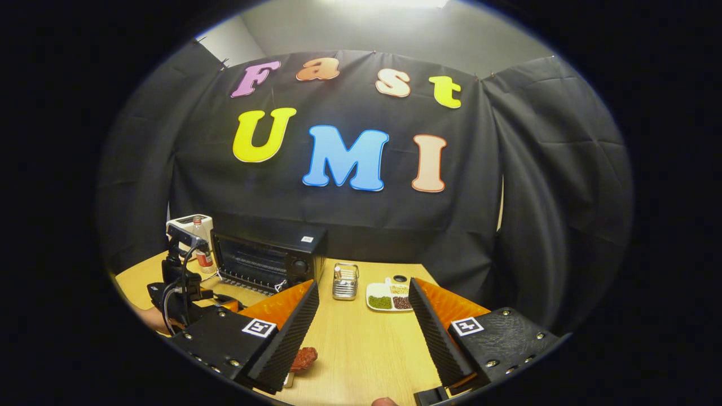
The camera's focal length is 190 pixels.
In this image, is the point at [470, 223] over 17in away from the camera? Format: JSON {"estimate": true}
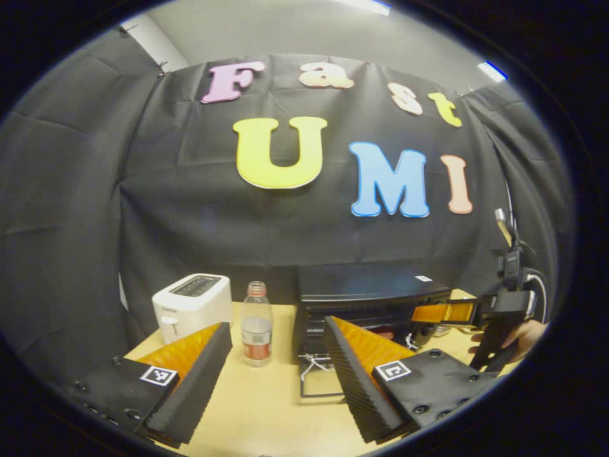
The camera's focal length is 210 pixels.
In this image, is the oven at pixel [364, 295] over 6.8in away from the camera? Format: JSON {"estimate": true}
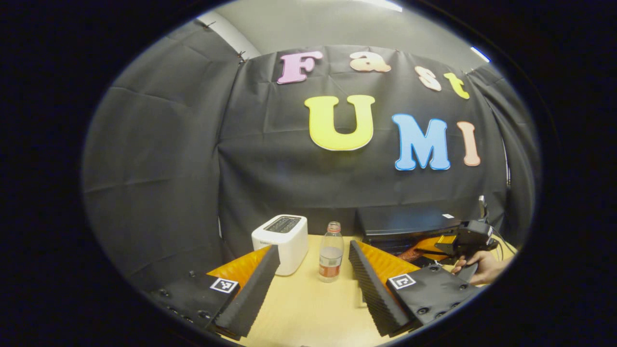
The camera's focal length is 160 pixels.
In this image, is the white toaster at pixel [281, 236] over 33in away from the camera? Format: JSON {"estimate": false}
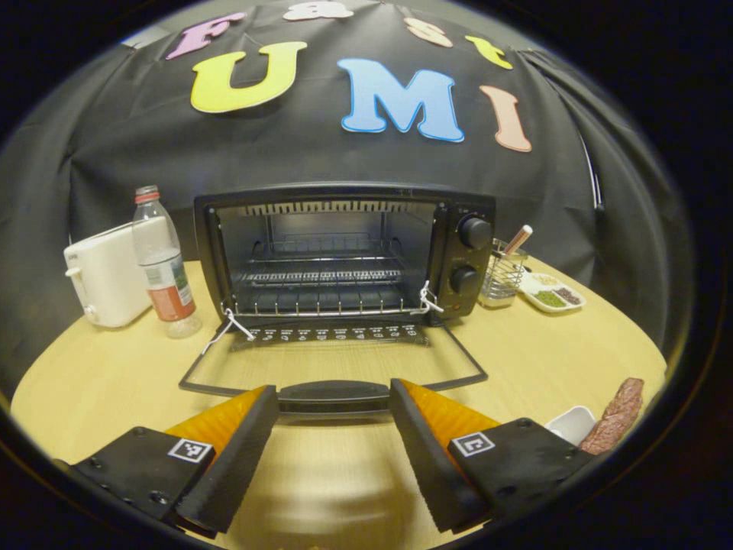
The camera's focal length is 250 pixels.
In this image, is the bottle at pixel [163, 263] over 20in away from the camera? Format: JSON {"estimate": false}
